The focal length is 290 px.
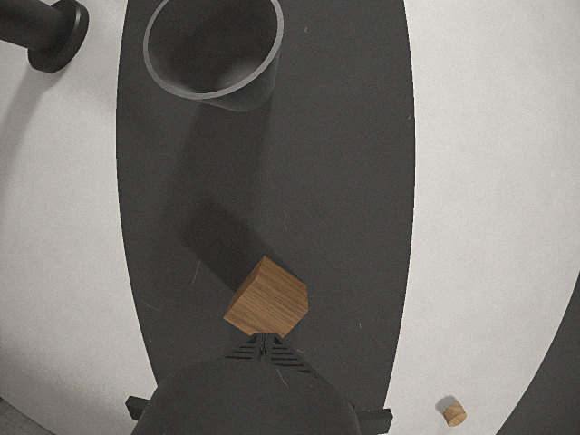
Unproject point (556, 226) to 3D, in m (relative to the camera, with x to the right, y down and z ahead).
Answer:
(0.321, 0.010, 0.243)

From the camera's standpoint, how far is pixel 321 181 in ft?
0.790

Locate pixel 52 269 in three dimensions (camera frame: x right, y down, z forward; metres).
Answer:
(-0.289, 0.063, 0.265)

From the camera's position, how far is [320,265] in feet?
0.834

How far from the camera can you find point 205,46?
0.597 feet

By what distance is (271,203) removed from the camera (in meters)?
0.245

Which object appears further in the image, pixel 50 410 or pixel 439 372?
pixel 50 410

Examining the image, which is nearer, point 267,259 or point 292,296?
point 292,296

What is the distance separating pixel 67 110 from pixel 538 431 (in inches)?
112.02

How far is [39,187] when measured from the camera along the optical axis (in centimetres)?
24.6

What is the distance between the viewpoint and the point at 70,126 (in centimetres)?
23.4

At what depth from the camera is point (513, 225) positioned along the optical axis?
244mm

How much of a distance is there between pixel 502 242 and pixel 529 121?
13.5cm

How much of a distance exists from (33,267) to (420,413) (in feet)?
1.763

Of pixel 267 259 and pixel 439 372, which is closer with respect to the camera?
pixel 267 259

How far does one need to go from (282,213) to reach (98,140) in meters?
0.197

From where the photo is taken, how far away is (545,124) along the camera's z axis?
0.223m
